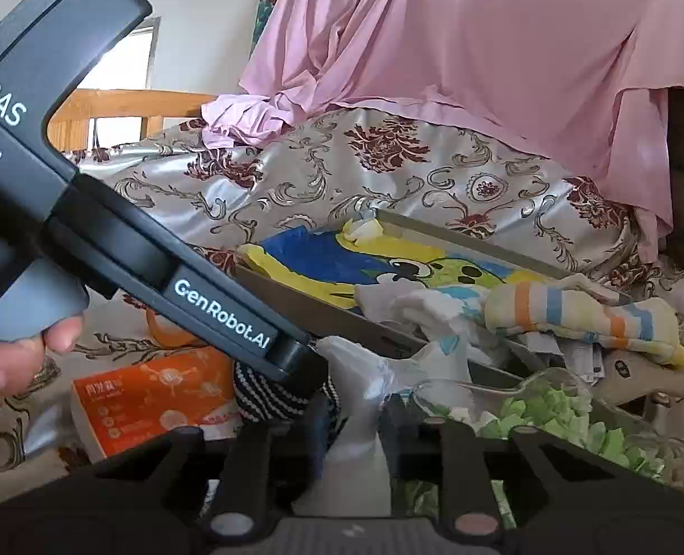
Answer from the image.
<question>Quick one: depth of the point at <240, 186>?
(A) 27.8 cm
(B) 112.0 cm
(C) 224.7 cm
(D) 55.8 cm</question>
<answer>(D)</answer>
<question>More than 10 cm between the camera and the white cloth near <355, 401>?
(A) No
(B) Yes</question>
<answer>(B)</answer>
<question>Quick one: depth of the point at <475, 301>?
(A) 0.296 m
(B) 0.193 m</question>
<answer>(A)</answer>
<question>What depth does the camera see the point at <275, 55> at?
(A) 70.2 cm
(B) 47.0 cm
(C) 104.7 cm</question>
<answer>(C)</answer>
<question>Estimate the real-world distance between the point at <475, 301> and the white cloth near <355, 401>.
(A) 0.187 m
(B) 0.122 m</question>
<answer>(A)</answer>
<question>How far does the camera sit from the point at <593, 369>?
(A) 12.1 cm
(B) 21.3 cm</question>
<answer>(B)</answer>
